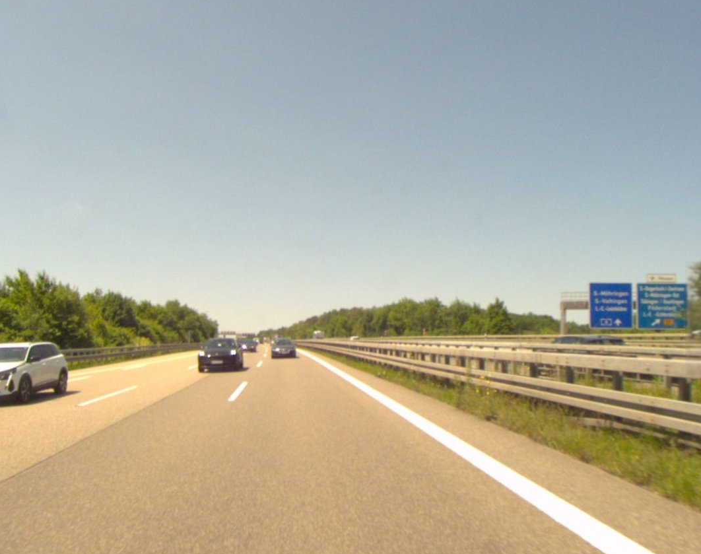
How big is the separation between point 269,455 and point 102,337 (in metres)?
52.4

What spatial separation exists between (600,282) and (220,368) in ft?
161

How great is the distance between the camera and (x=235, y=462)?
7682 mm

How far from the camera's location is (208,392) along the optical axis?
707 inches

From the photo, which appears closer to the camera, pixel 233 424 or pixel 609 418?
pixel 609 418

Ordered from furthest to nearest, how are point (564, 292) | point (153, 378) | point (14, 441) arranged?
point (564, 292)
point (153, 378)
point (14, 441)

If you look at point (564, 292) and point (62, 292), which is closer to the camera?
point (62, 292)

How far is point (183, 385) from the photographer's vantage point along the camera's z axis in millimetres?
20981

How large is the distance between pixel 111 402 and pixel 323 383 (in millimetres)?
7003

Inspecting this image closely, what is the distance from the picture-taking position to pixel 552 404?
30.3 ft

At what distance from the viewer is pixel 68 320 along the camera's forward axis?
43778 millimetres

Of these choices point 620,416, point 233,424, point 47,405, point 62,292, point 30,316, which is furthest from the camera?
point 62,292

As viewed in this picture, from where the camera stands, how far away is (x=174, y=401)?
15593 mm

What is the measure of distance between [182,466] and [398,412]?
5.75m

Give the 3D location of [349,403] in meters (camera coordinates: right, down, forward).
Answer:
(-0.12, 3.04, 14.17)

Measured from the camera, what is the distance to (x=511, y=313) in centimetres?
7423

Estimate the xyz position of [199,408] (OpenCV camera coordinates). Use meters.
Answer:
(-3.69, 3.17, 13.81)

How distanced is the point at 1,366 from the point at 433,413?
11018mm

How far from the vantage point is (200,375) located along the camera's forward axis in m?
25.7

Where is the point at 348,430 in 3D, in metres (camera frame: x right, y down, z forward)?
(-0.10, 2.66, 10.14)

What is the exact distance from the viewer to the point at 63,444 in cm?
931

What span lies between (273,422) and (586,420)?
5411 mm

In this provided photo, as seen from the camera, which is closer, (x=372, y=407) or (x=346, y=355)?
(x=372, y=407)
